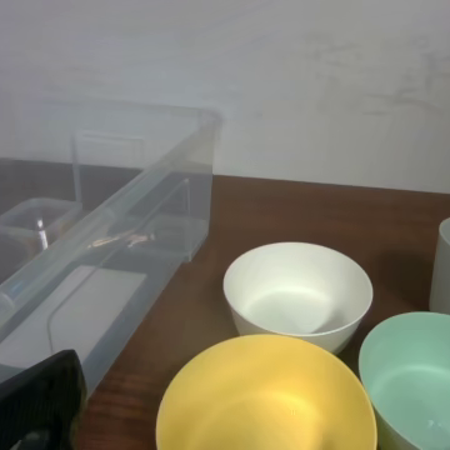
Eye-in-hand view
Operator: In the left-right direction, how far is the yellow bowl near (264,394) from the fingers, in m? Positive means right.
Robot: -0.011
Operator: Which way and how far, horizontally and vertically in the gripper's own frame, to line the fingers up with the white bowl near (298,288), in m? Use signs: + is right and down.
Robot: (0.016, 0.142)
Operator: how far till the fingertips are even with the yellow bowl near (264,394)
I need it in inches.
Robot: 5.2
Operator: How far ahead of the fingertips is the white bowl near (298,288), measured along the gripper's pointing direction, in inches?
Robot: 9.8
